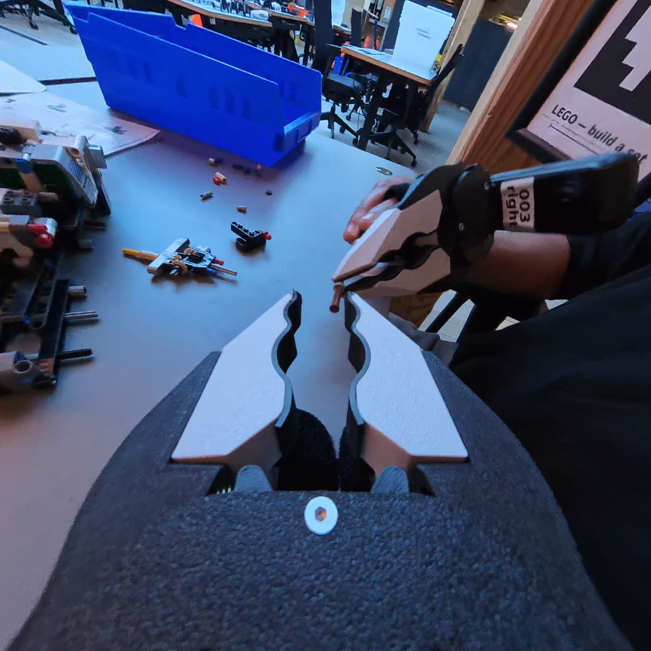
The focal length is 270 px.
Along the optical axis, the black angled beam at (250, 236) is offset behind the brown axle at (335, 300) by 9 centimetres.
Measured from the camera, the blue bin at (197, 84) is 36 centimetres away.
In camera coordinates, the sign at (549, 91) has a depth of 44 centimetres.
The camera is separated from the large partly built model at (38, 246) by 19 centimetres.
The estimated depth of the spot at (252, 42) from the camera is 315 centimetres.
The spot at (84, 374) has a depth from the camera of 17 centimetres.
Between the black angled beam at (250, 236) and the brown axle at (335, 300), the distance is 14 centimetres.
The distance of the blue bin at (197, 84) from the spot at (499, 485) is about 50 centimetres.
